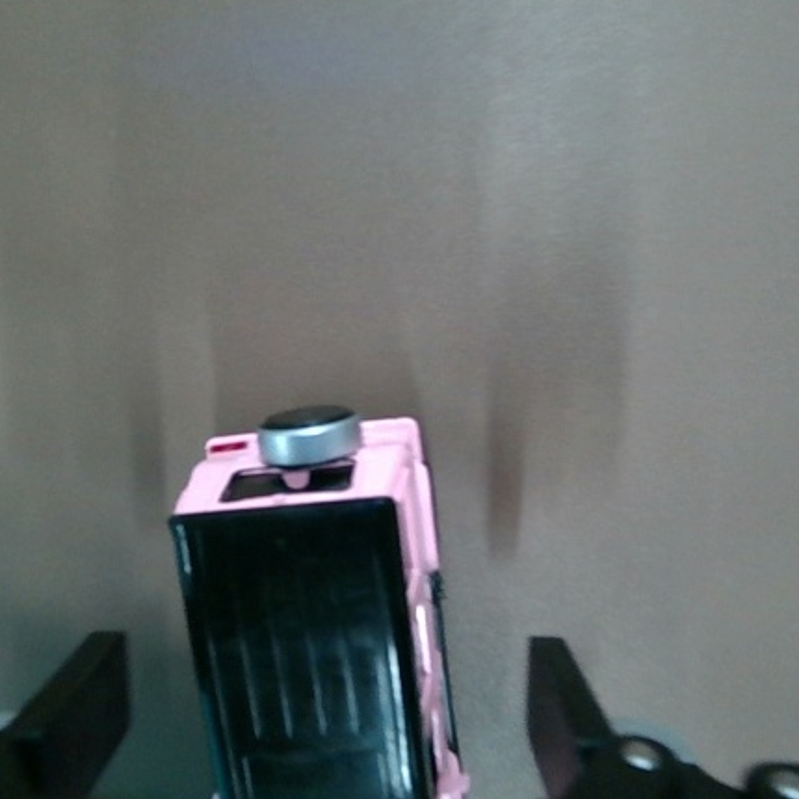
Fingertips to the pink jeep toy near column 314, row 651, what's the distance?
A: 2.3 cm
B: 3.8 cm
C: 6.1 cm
B
